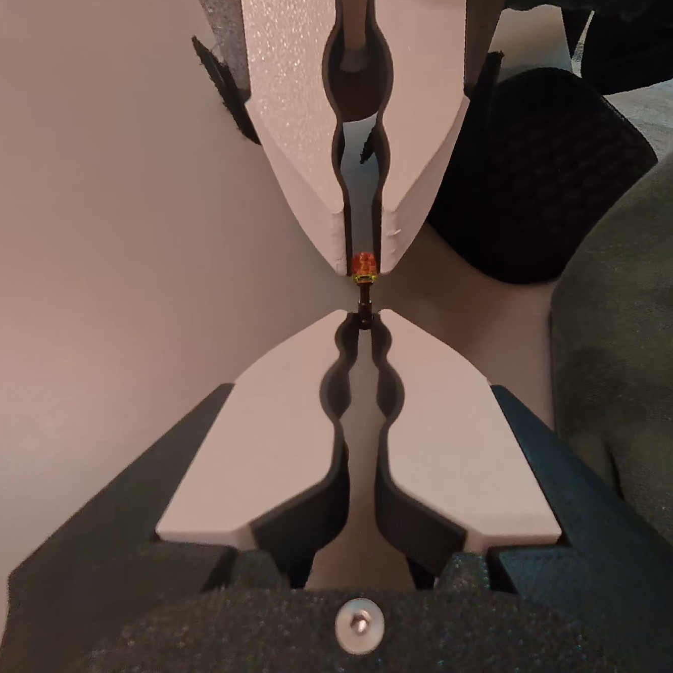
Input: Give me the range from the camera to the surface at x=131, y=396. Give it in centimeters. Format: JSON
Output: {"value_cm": 18.3}
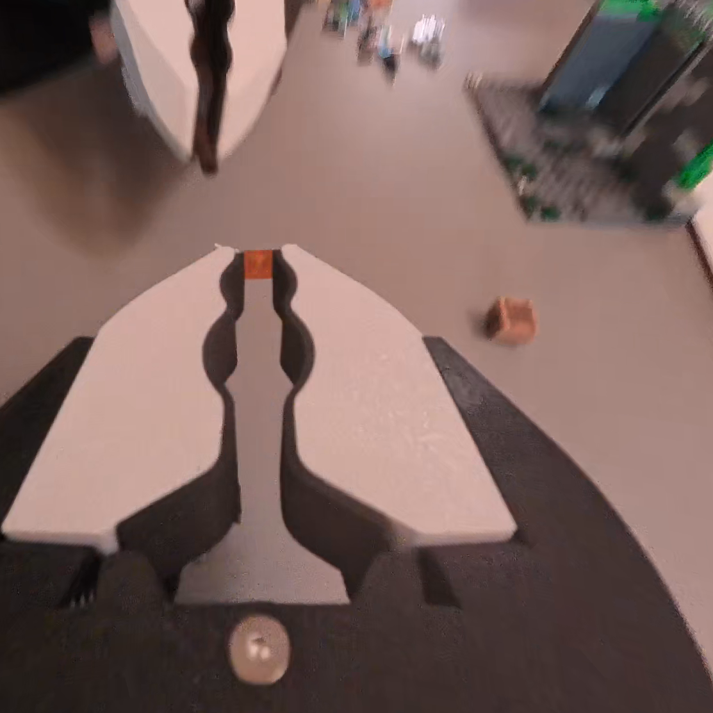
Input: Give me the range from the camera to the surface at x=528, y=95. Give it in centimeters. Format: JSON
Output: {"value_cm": 35.9}
